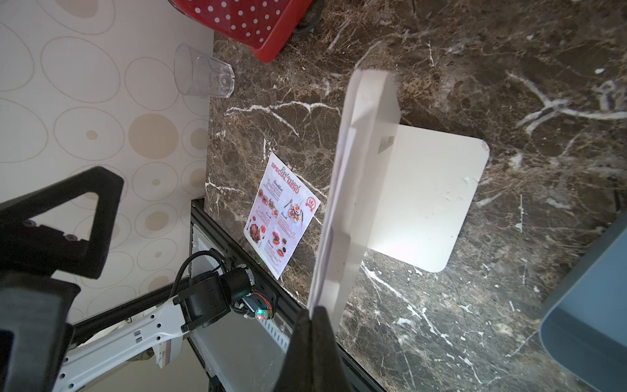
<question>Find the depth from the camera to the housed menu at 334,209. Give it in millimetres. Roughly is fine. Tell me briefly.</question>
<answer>88 millimetres.</answer>
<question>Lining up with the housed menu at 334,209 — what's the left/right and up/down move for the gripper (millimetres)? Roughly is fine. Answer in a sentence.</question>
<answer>Adjust 8 millimetres to the right and 43 millimetres up.</answer>
